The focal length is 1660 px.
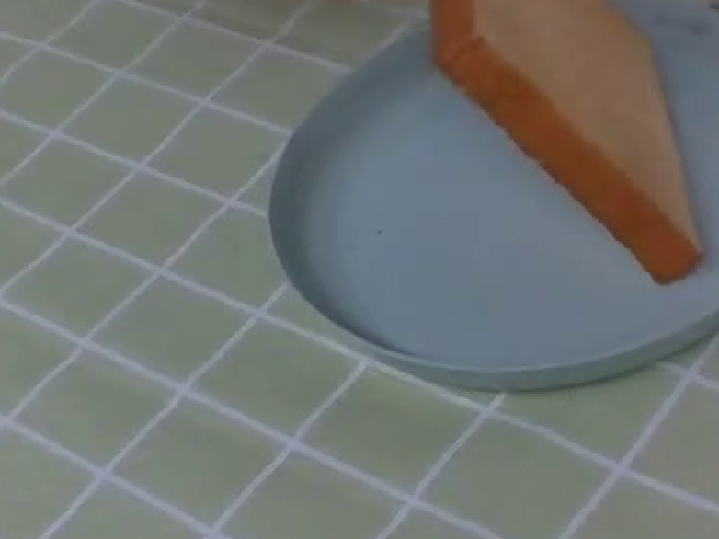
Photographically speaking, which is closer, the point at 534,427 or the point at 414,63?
the point at 534,427

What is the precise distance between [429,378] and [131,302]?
0.13 meters

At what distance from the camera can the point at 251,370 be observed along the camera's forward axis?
568 mm

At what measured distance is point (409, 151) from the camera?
61.9cm

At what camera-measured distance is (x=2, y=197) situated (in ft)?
2.21

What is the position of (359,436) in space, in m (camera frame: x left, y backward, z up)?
(0.000, -0.534, -0.054)

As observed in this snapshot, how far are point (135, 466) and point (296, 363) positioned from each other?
0.07 meters

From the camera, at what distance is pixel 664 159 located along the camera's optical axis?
1.764ft

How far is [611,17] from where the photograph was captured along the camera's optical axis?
0.56 m

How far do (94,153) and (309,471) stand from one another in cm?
20.8

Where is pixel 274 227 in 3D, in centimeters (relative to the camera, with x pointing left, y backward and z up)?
(3.0, -58.2, 1.5)

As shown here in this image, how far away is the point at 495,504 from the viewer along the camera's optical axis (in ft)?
1.64

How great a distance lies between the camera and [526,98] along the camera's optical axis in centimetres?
46.4

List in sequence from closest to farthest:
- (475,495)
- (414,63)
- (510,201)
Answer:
1. (475,495)
2. (510,201)
3. (414,63)

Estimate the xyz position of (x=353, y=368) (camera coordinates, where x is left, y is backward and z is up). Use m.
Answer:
(0.002, -0.556, -0.033)

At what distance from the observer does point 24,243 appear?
2.129ft

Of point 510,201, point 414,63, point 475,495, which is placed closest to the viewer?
point 475,495

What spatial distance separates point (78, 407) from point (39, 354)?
35 millimetres

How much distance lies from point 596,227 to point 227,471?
0.15 metres

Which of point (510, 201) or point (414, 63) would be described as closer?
point (510, 201)

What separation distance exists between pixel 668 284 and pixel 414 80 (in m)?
0.15

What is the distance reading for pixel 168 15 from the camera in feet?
2.42
